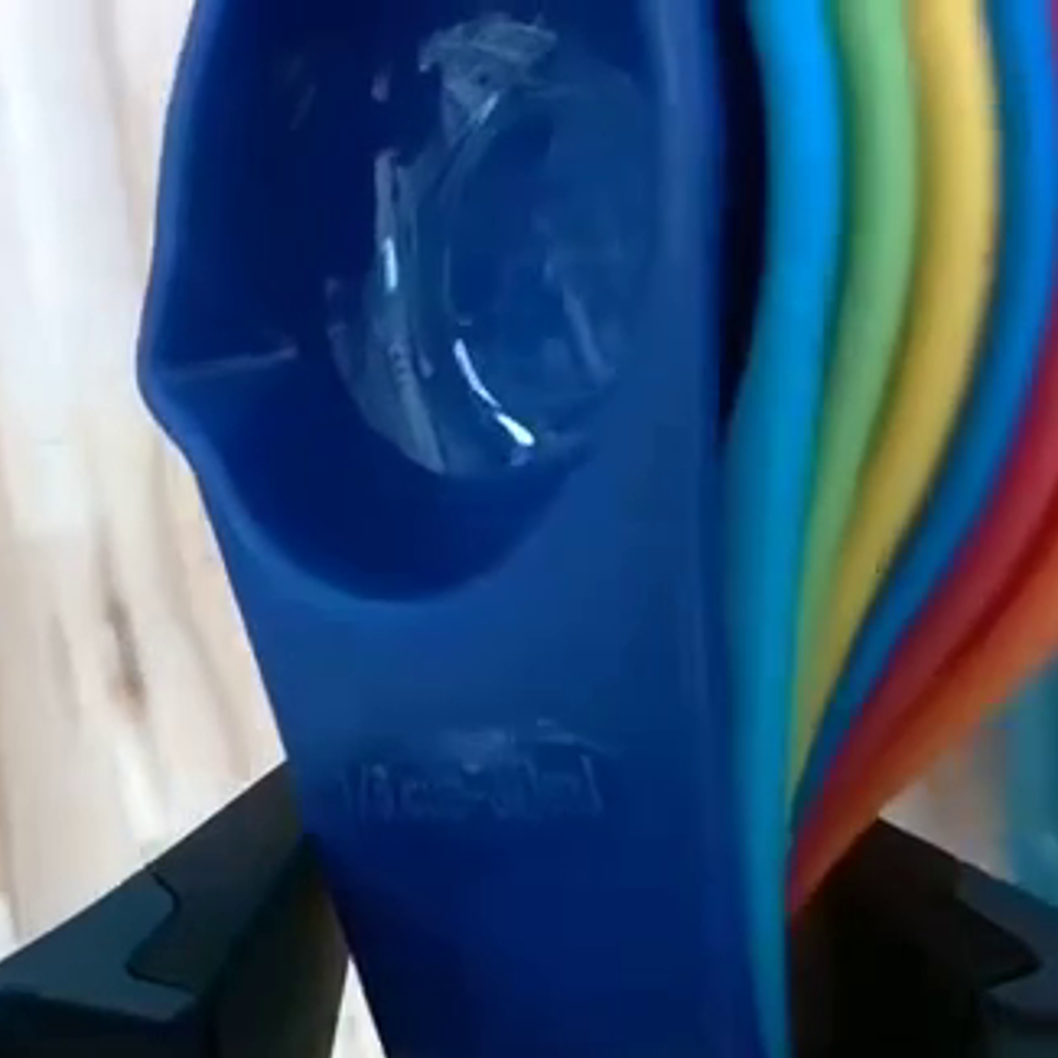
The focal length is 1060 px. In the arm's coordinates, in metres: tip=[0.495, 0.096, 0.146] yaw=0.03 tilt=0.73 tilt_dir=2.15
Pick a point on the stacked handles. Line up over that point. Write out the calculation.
Stacked handles: pixel (555, 880)
Going straight down, the gripper lands at: (514, 777)
Gap right in the picture ~ 0.015 m
Gap up in the picture ~ -0.010 m
Picture right, in the arm's axes = (cos(yaw), sin(yaw)) = (cos(0.03), sin(0.03)) = (1.000, 0.030)
Picture up, in the arm's axes = (-sin(yaw), cos(yaw)) = (-0.030, 1.000)
Move = gap right * picture right + gap up * picture up = 0.015 * (1.000, 0.030) + (-0.010) * (-0.030, 1.000) = (0.015, -0.010) m
Goal = tip + move = (0.495, 0.096) + (0.015, -0.010) = (0.510, 0.086) m
Length of the move = sqrt(0.015**2 + (-0.010)**2) = 0.018 m
Lined up already (within 0.02 m)? 0.018 < 0.02, so yes
